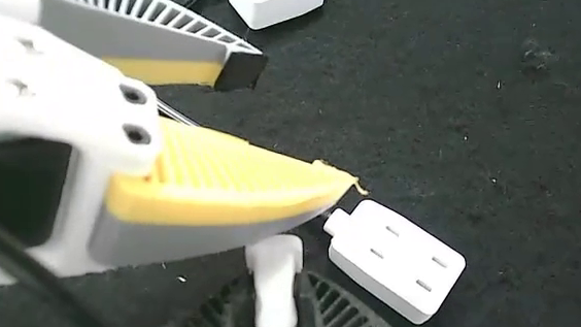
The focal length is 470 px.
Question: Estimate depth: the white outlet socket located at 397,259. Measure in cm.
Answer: The white outlet socket located at 397,259 has a depth from the camera of 18.2 cm.

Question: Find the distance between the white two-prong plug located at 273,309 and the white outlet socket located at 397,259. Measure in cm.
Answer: Between the white two-prong plug located at 273,309 and the white outlet socket located at 397,259, the distance is 7.9 cm.

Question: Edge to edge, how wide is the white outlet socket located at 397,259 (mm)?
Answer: The width across the white outlet socket located at 397,259 works out to 33 mm.

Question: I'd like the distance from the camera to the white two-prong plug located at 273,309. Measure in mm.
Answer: The depth of the white two-prong plug located at 273,309 is 115 mm.

